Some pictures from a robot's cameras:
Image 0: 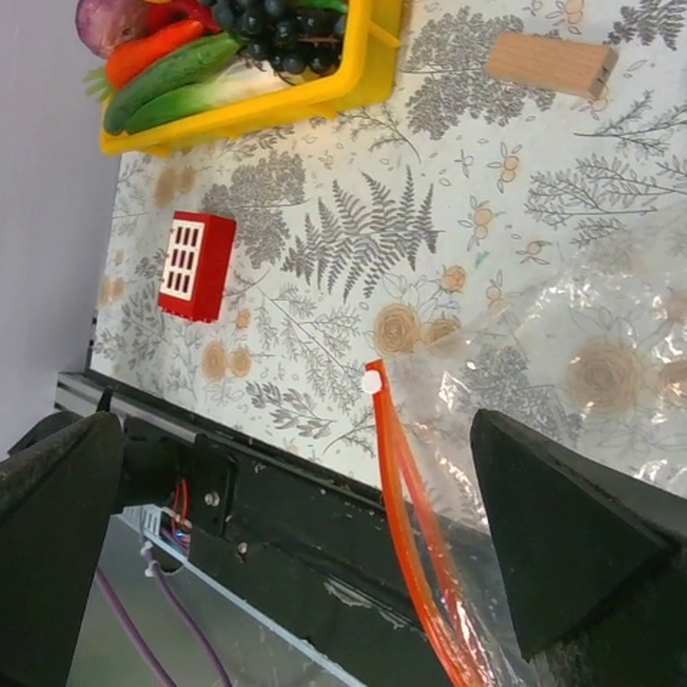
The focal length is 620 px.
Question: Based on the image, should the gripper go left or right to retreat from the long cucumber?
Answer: Right.

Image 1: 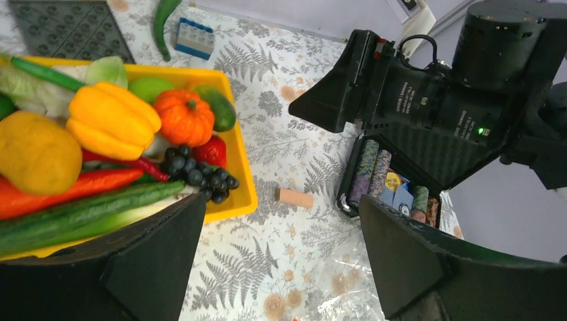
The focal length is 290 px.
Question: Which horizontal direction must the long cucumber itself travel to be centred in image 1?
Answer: Right.

